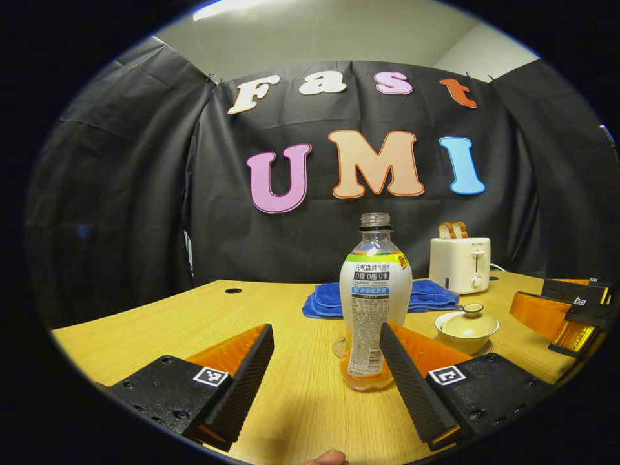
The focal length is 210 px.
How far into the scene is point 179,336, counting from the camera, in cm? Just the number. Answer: 25.1
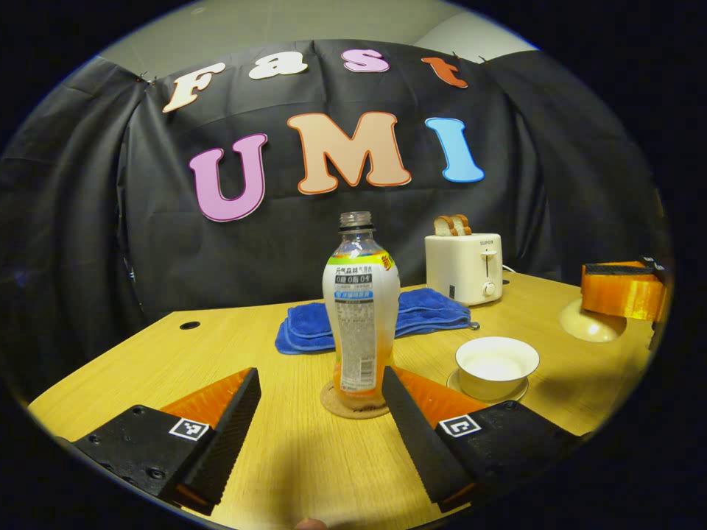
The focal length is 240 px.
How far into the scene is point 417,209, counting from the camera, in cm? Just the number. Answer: 72.4
